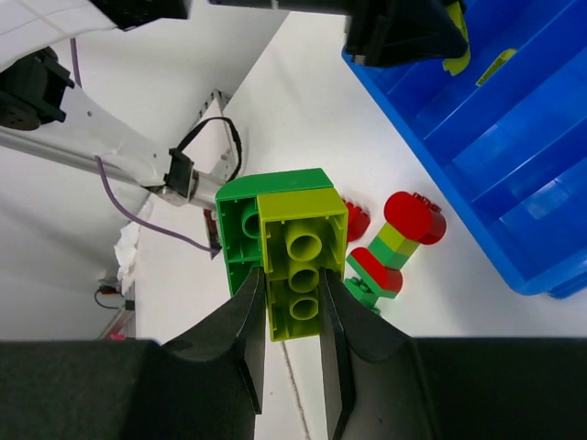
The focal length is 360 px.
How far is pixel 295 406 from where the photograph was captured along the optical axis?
1.527 feet

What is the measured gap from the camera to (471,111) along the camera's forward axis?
1.086ft

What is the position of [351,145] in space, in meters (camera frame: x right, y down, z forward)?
(0.072, -0.111, 0.504)

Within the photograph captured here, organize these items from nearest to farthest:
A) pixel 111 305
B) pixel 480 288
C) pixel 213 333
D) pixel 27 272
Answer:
pixel 213 333 → pixel 480 288 → pixel 27 272 → pixel 111 305

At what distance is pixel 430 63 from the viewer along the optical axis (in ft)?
1.232

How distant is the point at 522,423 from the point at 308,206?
0.105m

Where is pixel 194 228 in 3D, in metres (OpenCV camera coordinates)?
(-0.232, 0.009, 0.796)

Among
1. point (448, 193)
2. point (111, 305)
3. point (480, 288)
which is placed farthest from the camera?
point (111, 305)

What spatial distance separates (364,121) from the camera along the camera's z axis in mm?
496

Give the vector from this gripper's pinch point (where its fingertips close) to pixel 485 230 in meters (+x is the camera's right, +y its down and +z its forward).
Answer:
(0.138, -0.017, 0.112)

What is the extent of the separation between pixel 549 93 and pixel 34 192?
122.0cm

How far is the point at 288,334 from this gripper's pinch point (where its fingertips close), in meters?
0.027

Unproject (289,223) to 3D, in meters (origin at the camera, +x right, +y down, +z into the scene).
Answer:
(-0.004, 0.000, 0.133)

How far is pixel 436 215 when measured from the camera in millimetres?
362

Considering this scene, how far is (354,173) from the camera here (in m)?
0.487

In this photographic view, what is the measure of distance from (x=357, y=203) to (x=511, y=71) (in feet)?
0.731

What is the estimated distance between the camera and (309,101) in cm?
60.2

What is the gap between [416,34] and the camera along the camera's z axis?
270mm

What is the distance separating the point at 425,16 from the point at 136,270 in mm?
988

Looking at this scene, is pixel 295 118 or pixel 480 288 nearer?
pixel 480 288

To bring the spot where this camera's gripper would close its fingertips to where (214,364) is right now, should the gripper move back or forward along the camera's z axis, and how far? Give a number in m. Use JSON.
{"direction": "back", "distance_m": 0.096}

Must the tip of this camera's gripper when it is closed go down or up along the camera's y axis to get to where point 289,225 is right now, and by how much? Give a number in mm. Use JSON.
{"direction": "up", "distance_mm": 21}

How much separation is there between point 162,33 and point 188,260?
0.498 m

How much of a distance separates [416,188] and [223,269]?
397mm

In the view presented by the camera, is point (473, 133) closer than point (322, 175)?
No

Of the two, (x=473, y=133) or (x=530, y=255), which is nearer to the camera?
(x=530, y=255)

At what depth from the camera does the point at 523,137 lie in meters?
0.331
